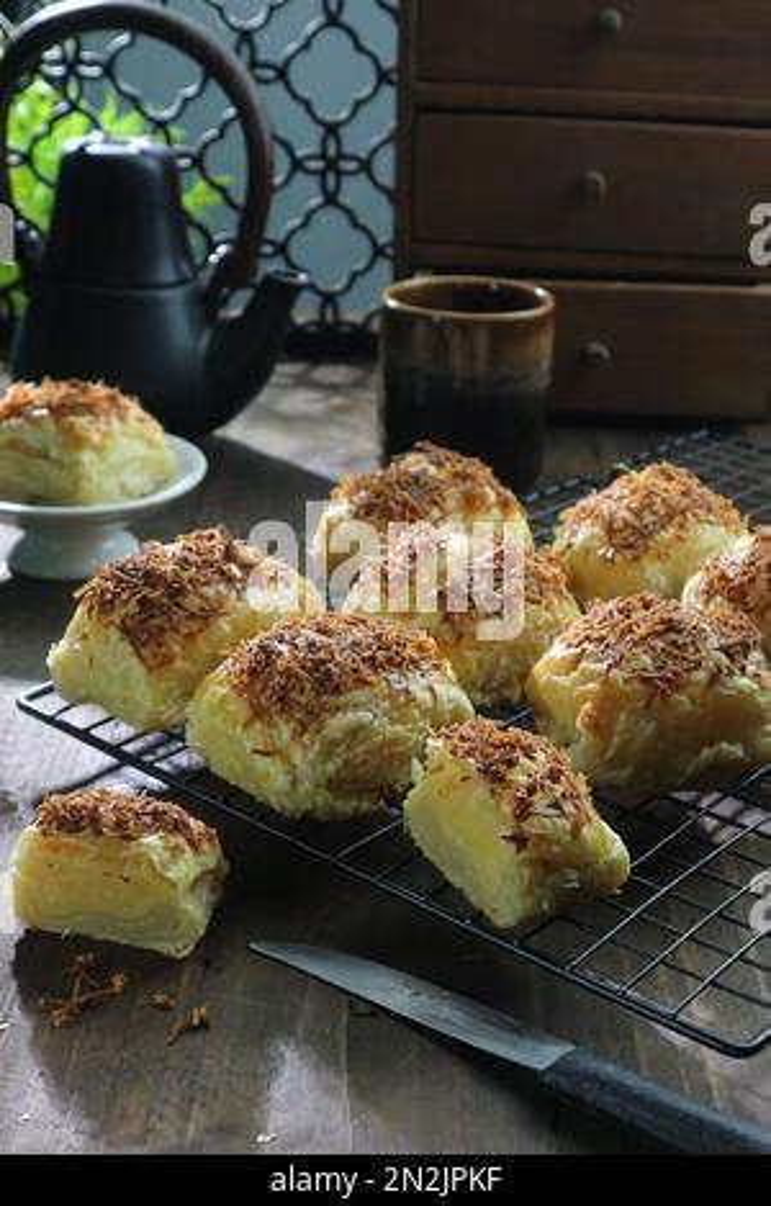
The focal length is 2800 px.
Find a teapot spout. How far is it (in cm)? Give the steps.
Location: (248, 345)
Edge pixels: (209, 425), (289, 273)
Span in pixels = √((289 − 209)² + (425 − 273)²) = 172 px
Actual span ≈ 7.3 cm
Distance from the camera = focal length × actual span ÷ span in pixels = 2800 × 7.3 ÷ 172 = 118.8 cm
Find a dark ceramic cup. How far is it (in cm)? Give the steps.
Location: (469, 369)
Edge pixels: (427, 276), (520, 489)
Span in pixels = √((520 − 427)² + (489 − 276)²) = 232 px
Actual span ≈ 9.6 cm
Distance from the camera = focal length × actual span ÷ span in pixels = 2800 × 9.6 ÷ 232 = 115.9 cm
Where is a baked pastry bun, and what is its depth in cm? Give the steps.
Location: (325, 713)
Edge pixels: (188, 741), (458, 687)
Span in pixels = √((458 − 188)² + (741 − 687)²) = 275 px
Actual span ≈ 8.7 cm
Distance from the camera = focal length × actual span ÷ span in pixels = 2800 × 8.7 ÷ 275 = 88.6 cm
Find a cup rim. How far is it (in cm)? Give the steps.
Location: (469, 315)
Edge pixels: (381, 294), (553, 302)
Span in pixels = √((553 − 381)² + (302 − 294)²) = 172 px
Actual span ≈ 7.2 cm
Distance from the camera = focal length × actual span ÷ span in pixels = 2800 × 7.2 ÷ 172 = 117.2 cm
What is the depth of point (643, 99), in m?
1.216
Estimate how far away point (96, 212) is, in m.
1.168
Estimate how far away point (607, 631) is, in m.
0.917
